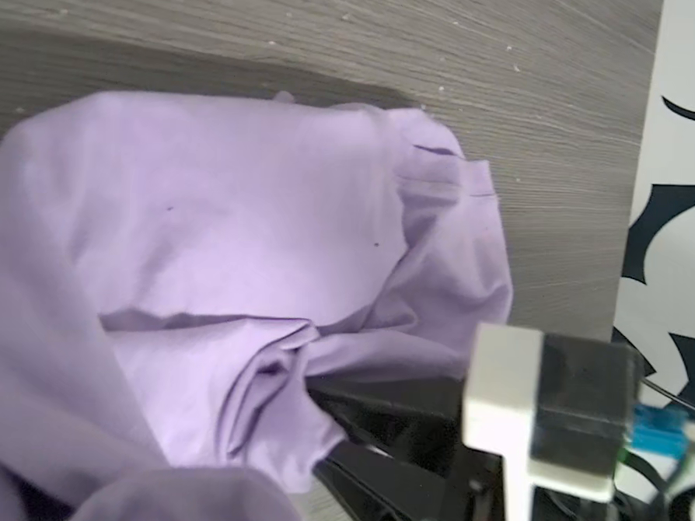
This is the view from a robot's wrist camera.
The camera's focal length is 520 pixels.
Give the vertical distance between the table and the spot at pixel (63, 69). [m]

About 0.000 meters

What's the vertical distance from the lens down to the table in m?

About 0.224 meters

